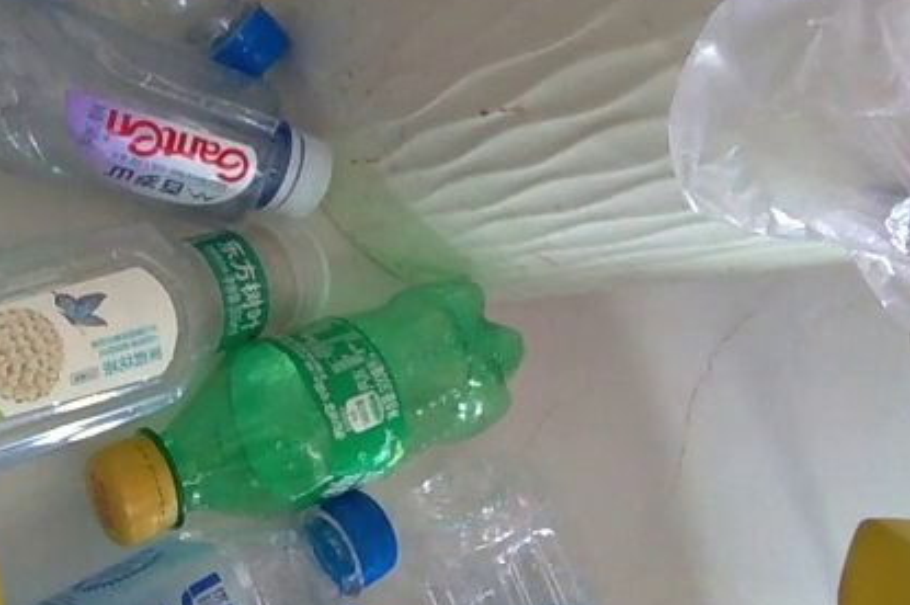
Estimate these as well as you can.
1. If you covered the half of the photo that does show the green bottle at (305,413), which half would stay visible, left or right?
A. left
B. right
B. right
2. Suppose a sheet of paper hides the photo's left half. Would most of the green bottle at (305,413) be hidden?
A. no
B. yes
B. yes
